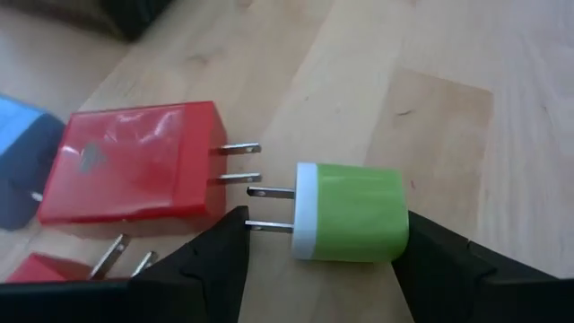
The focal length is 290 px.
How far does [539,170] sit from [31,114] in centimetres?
20.6

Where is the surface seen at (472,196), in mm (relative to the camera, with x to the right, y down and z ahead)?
(74, 13, 117)

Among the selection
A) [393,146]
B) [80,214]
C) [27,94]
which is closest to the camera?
[80,214]

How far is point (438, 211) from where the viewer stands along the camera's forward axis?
115 mm

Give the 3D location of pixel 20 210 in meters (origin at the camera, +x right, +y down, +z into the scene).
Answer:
(-0.106, 0.018, 0.113)

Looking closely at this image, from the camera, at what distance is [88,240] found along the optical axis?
11.3cm

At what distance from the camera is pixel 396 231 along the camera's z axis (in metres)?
0.088

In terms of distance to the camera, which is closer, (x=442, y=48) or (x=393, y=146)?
(x=393, y=146)

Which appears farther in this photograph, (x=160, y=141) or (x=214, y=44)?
(x=214, y=44)

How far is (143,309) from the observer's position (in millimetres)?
41

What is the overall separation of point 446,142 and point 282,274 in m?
0.091

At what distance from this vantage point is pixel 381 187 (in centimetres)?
8.7

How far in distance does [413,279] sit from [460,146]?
0.072 m

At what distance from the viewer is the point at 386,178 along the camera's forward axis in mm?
89

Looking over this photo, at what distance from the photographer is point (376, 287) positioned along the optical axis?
10.4 centimetres

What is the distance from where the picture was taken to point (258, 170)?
0.413 feet

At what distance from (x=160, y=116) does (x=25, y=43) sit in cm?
13.2

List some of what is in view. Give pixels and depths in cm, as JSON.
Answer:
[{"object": "red block", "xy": [134, 161], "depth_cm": 10.0}, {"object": "prongs", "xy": [256, 223], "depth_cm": 10.0}]
